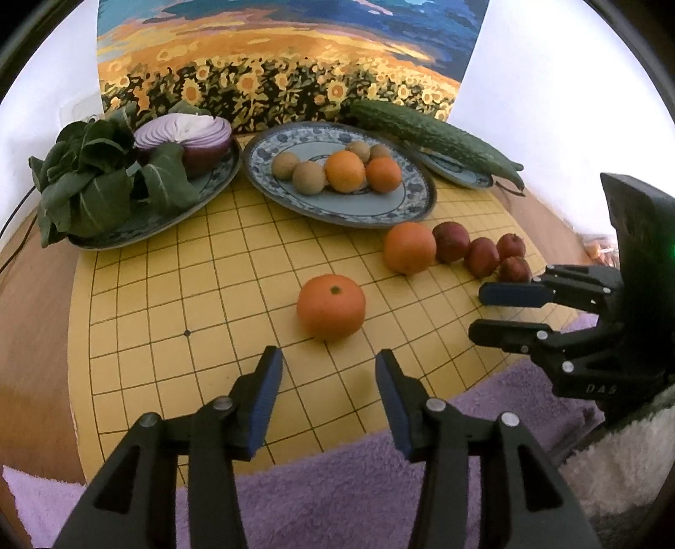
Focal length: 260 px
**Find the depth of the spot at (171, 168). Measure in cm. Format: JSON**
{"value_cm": 13.0}

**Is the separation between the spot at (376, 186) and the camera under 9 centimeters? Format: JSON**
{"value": false}

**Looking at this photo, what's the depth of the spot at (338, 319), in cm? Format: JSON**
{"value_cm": 11.9}

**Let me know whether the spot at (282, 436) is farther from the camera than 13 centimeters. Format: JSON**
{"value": false}

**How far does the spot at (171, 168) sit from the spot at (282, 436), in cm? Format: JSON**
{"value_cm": 16.7}

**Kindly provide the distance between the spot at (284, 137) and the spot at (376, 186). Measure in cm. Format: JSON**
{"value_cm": 11.3}

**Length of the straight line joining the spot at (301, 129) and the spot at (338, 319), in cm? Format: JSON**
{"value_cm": 22.4}

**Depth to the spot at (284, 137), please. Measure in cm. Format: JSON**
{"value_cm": 23.1}

